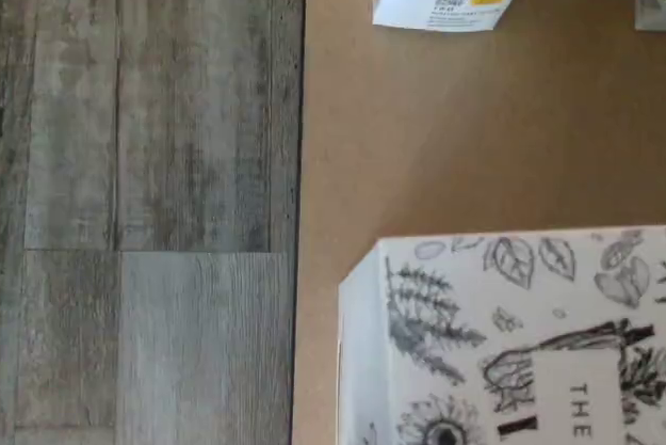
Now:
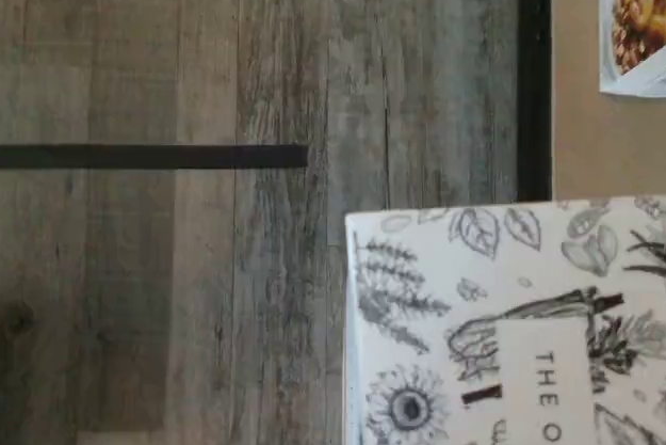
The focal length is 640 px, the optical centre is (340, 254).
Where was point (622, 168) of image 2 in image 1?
[403, 133]
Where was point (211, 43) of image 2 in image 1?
out of view
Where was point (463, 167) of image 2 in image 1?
[226, 139]
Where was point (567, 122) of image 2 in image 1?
[323, 66]
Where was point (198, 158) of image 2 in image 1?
out of view
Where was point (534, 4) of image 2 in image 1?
out of view
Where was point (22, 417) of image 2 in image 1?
out of view
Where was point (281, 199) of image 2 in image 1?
out of view
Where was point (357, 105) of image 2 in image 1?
[77, 52]
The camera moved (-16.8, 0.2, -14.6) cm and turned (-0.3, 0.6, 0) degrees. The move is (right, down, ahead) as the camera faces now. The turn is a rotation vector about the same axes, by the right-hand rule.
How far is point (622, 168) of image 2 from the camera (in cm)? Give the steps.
Match in image 1: (403, 133)
Lens distortion: small
Corrected for the turn = (403, 133) rotated by (0.3, -0.6, 0) degrees = (396, 130)
Disparity in x = 396 − 622 = -226 px
Pixels from centre = 396 − 340 = 56 px
Depth = (focal length × move right − pixels from centre × move ahead) ÷ disparity = (640 × (-16.8) − 56 × (-14.6)) ÷ (-226) = (-10752 − (-817.6)) ÷ (-226) = -9934.4 ÷ (-226) = 44.0 cm
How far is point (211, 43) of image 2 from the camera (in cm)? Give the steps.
Match in image 1: out of view, so can't triangulate
Depth by eye ≈ 51.2 cm
